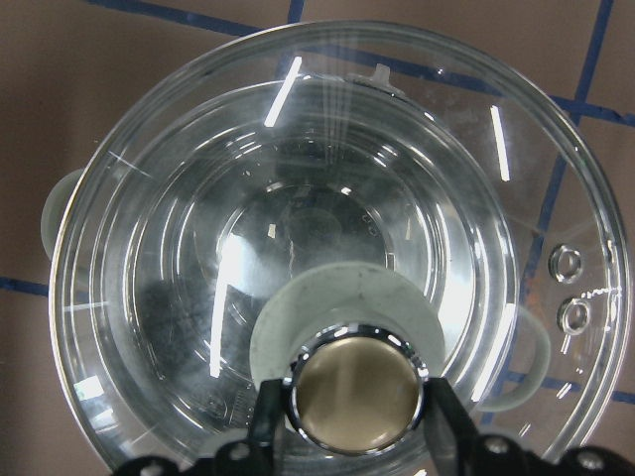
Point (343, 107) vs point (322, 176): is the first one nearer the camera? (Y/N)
Y

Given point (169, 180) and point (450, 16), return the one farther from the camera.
point (450, 16)

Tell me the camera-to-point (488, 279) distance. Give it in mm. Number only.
264

